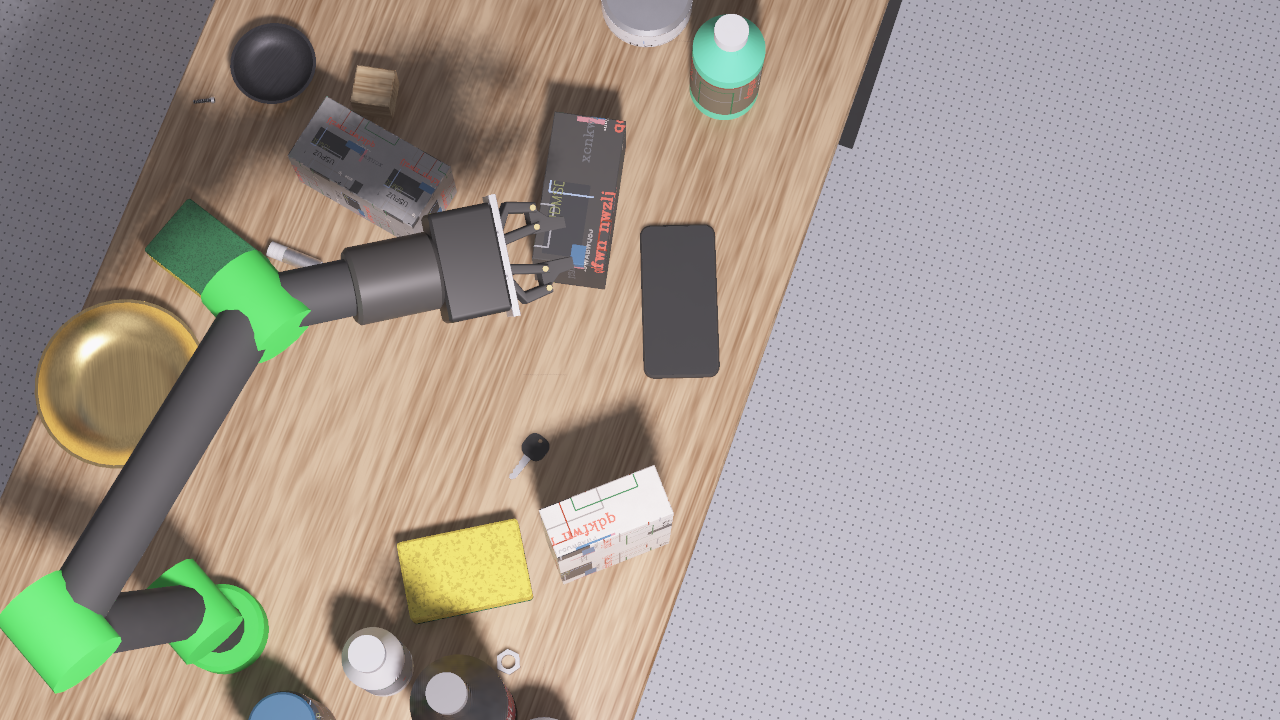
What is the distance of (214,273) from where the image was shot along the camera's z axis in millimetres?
1896

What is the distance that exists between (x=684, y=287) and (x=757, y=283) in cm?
6.8

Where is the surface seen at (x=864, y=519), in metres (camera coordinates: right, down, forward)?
(0.276, 0.196, 2.604)

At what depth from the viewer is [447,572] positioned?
1837mm

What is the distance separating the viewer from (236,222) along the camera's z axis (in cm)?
194.0

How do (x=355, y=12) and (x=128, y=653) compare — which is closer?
(x=128, y=653)

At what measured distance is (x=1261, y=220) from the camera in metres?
2.694

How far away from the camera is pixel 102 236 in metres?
2.676

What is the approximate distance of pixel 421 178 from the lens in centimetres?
187.2

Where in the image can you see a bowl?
(110, 377)

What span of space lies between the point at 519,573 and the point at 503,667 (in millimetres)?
84

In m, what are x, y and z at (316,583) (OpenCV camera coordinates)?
(-0.285, 0.197, 1.868)

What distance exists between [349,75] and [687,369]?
0.421 meters

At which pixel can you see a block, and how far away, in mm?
(375, 92), 1932 mm

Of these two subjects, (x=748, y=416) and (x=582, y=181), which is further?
(x=748, y=416)

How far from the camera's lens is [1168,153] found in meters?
2.713

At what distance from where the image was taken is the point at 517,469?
74.37 inches

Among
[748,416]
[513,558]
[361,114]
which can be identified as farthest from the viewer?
[748,416]

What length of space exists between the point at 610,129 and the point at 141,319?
454mm
